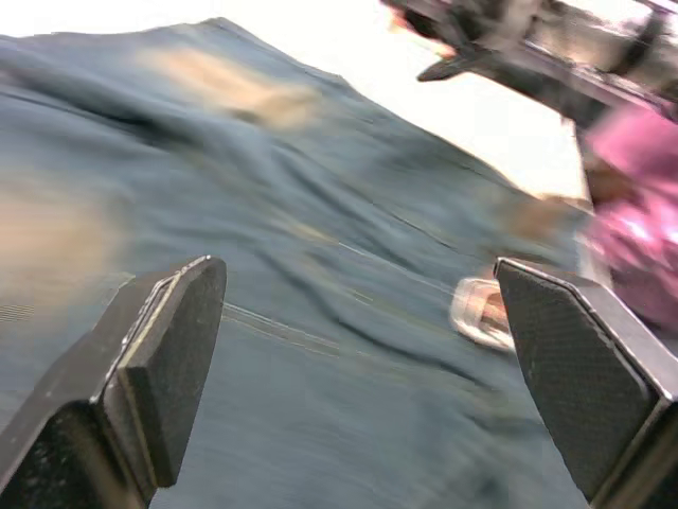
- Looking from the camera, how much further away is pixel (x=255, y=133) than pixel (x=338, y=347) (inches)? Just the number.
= 5.0
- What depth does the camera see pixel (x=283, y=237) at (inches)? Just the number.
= 11.2
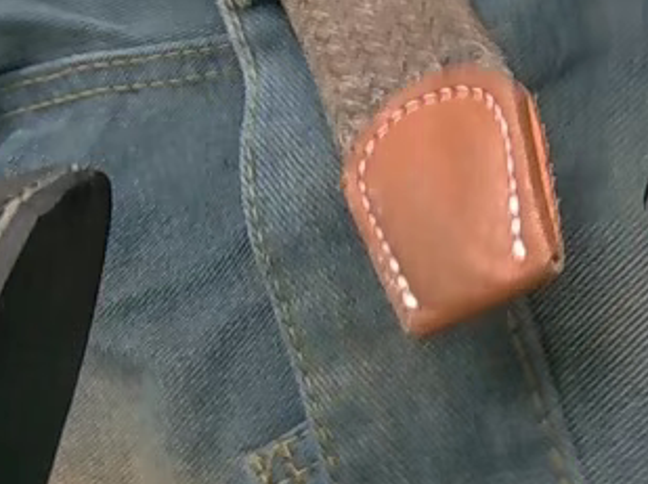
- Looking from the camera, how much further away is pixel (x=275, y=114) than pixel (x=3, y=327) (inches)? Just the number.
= 3.4
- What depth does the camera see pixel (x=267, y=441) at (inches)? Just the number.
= 6.0
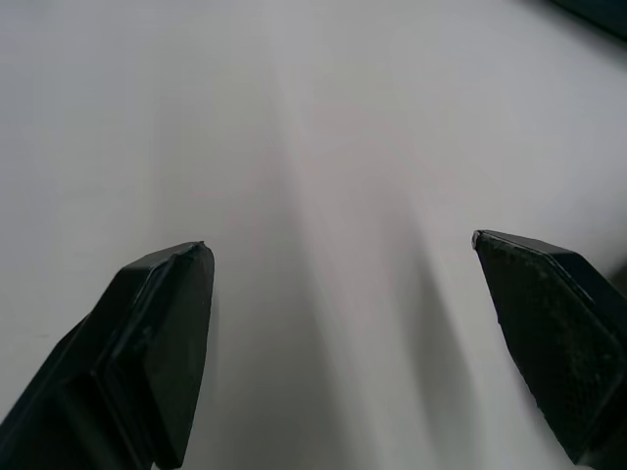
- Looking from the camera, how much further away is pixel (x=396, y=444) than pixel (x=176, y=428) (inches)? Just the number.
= 2.1
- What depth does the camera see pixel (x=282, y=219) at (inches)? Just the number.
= 6.1
